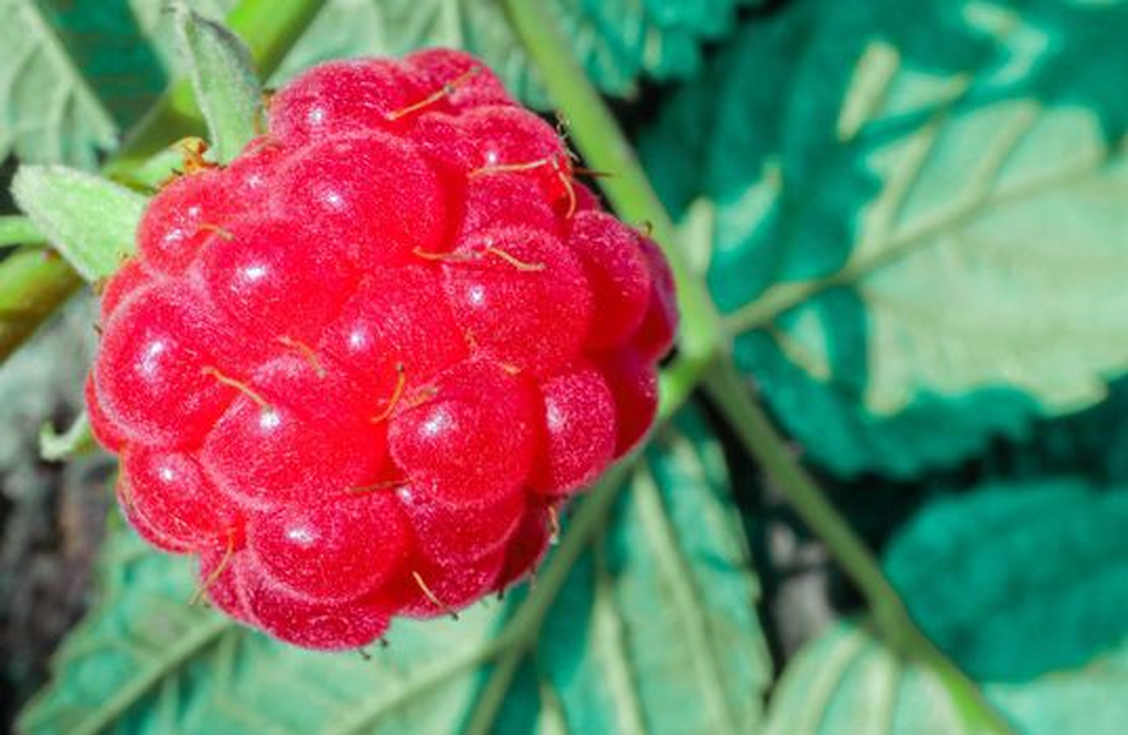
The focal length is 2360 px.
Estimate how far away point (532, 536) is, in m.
0.079
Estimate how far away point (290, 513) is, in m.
0.073
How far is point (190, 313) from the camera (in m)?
0.072
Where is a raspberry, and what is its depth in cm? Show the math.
Pixel: (377, 351)
Opposite edges: (200, 591), (553, 129)
Size in the image = sqrt((553 - 200)**2 + (591 - 129)**2) = 581 px
True size ~ 1.8 cm
Distance = focal length * true size / size in the image = 2360 * 1.8 / 581 = 7.3 cm
